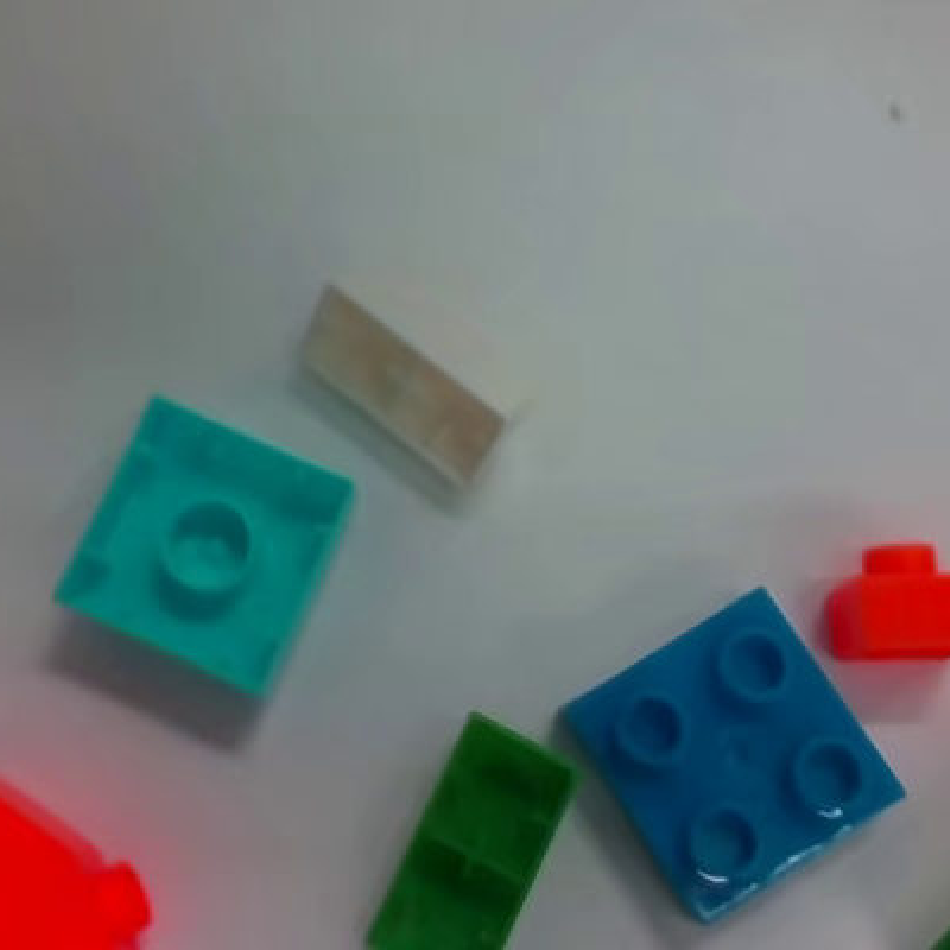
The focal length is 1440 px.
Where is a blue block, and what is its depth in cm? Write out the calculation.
Pixel: (730, 754)
Opposite edges: (631, 822), (832, 684)
Apparent span = sqrt((832 - 631)**2 + (822 - 684)**2) = 244 px
Actual span ~ 3.1 cm
Distance = focal length * actual span / apparent span = 1440 * 3.1 / 244 = 18.3 cm
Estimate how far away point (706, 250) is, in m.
0.213
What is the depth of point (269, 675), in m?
0.192
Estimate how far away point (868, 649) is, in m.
0.186
